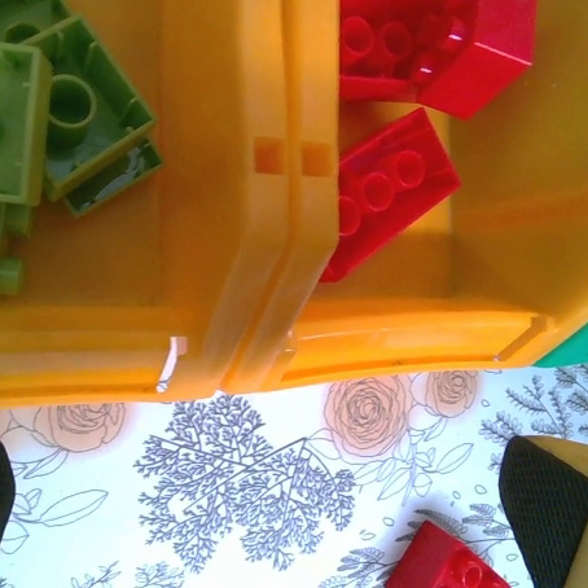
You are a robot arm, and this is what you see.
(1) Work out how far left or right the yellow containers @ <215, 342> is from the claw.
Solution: 9 mm to the left
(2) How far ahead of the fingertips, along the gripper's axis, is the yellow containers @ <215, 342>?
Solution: 33 mm
